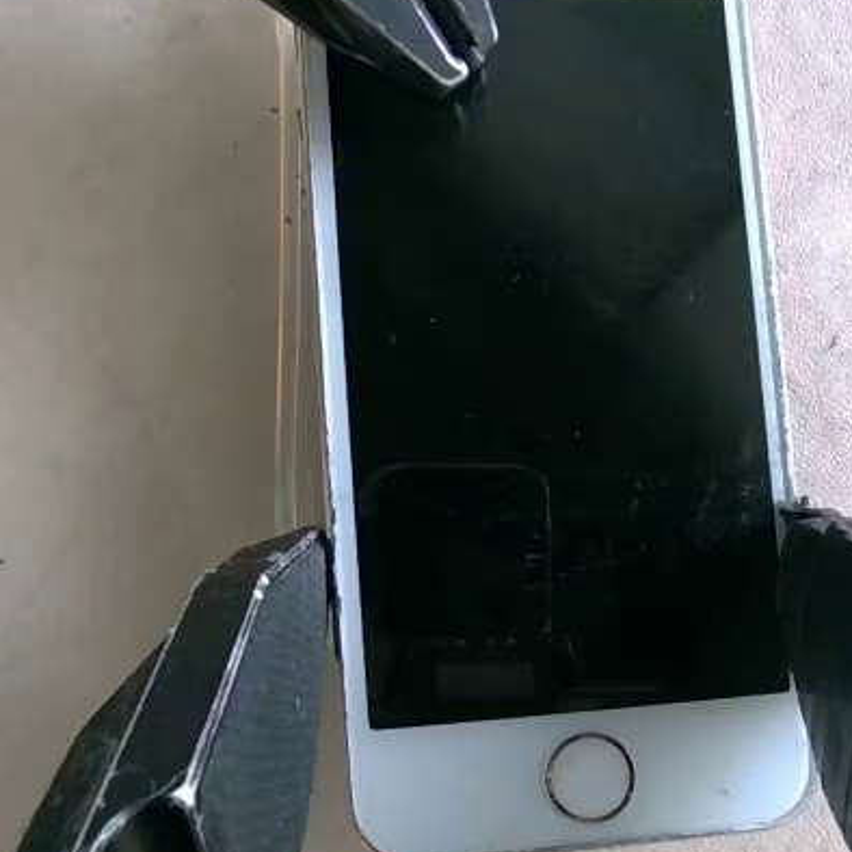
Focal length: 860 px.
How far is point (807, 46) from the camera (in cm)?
13.2
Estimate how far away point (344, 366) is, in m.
0.098
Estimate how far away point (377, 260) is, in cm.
9.9
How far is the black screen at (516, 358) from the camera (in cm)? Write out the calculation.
Physical size ≈ 4.8 cm
Edges: (347, 371), (755, 340)
Apparent size = √((755 − 347)² + (371 − 340)²) = 409 px
Depth = focal length × physical size ÷ apparent size = 860 × 4.8 ÷ 409 = 10.1 cm
